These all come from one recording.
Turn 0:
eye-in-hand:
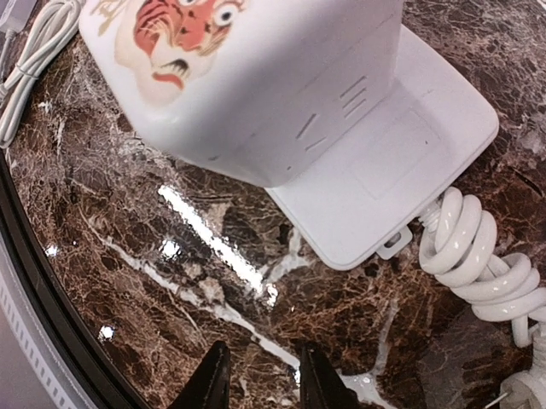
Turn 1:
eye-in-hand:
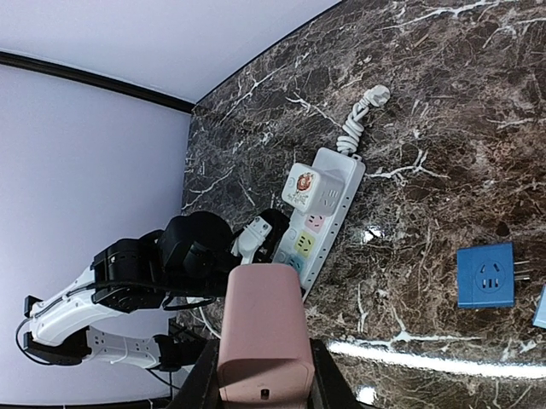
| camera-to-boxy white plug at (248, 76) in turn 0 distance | 37 mm |
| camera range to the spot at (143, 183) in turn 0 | 149 mm |
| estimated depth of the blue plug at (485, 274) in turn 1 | 215 mm |
